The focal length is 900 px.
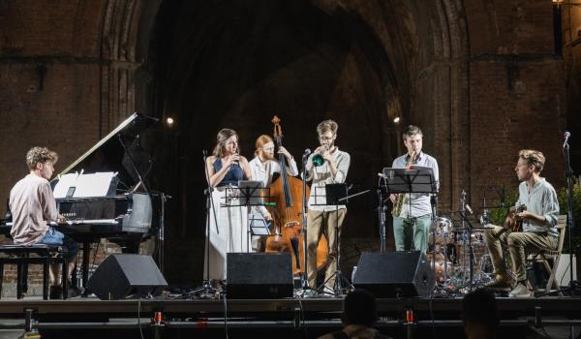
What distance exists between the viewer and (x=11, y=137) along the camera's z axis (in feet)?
49.9

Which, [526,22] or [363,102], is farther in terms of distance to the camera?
[363,102]

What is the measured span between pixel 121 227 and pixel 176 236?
14147mm

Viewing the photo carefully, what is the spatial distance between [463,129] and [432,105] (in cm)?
84

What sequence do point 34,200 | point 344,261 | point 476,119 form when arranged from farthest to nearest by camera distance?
point 344,261 → point 476,119 → point 34,200

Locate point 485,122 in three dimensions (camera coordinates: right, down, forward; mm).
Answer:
(3294, -793, 15266)

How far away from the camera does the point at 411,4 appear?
1720 centimetres

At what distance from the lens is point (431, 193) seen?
959 centimetres

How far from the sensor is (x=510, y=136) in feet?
49.7

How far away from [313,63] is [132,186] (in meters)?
16.3

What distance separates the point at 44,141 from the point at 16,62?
1454 millimetres

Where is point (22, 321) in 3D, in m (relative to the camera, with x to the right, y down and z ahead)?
(-2.93, 1.66, 9.91)

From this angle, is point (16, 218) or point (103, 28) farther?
point (103, 28)

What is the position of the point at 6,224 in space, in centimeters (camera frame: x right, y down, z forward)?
(-335, 65, 1066)

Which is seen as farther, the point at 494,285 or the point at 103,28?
the point at 103,28

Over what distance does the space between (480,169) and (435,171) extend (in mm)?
5223

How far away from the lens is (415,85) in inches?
727

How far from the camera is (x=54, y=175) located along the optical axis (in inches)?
591

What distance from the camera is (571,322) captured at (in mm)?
8266

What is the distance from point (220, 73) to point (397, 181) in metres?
17.6

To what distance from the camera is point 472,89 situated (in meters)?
15.4

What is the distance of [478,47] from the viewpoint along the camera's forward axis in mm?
15406

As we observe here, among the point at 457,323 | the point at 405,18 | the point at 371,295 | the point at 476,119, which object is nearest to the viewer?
the point at 371,295
